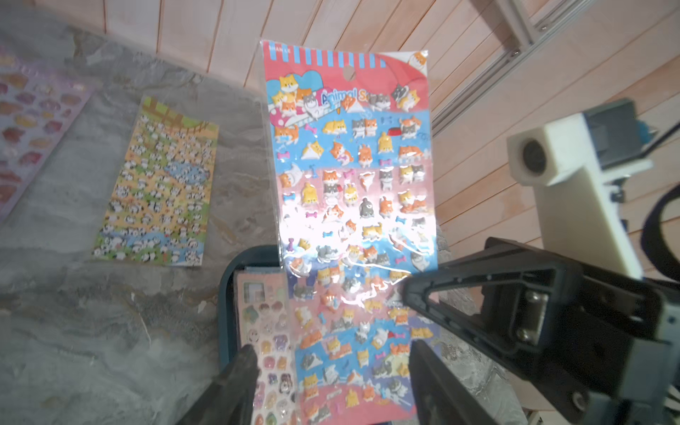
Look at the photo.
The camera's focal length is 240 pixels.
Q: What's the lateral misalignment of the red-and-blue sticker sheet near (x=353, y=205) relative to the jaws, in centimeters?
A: right: 1.1 centimeters
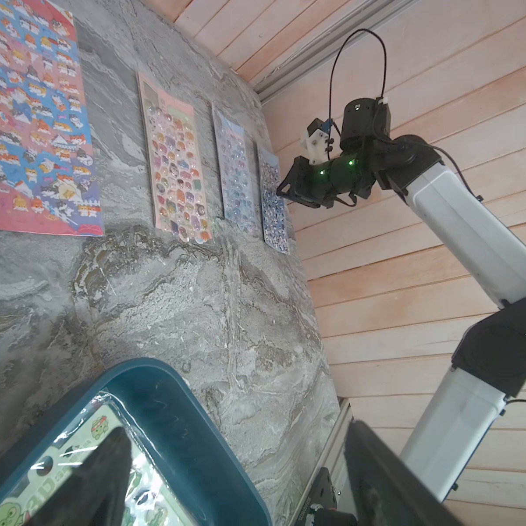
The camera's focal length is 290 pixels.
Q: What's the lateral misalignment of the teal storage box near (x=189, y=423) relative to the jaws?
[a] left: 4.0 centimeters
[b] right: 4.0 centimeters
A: a
